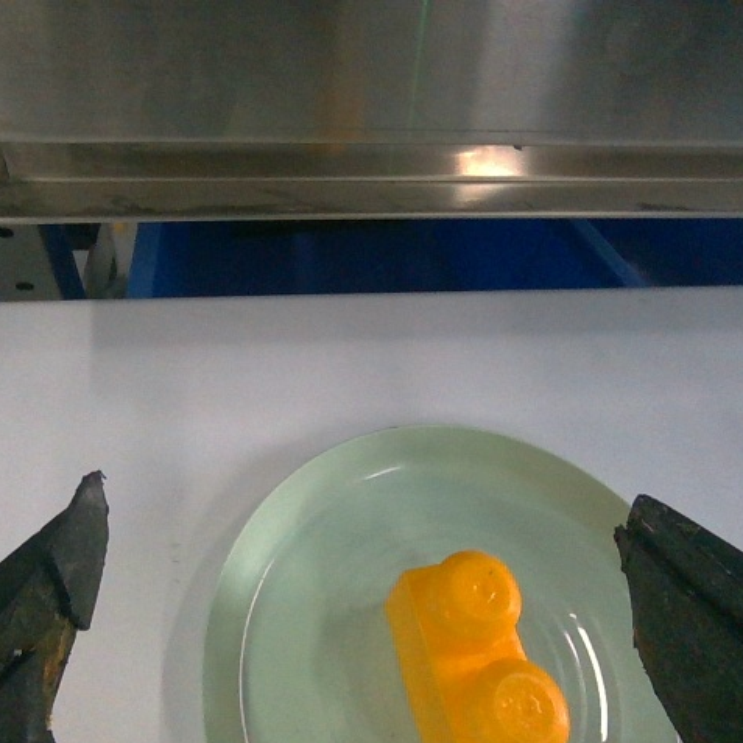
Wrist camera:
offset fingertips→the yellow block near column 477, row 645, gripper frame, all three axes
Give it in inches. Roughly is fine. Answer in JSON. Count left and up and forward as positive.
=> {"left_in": -2, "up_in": -3, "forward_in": 2}
